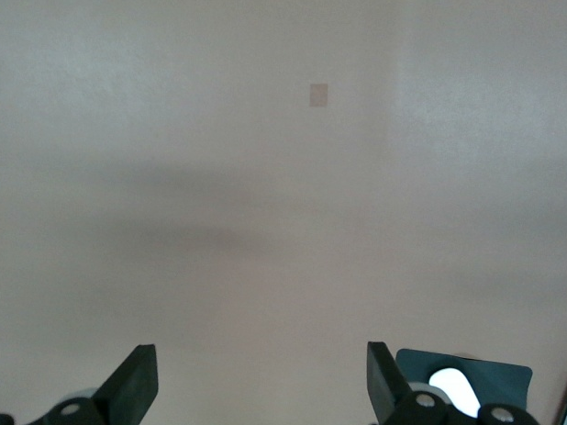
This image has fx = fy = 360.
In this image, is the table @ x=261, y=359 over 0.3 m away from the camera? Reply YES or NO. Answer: YES
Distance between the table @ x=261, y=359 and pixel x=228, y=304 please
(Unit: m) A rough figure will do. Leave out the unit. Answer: 0.11
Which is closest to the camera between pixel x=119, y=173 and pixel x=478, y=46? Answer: pixel x=478, y=46
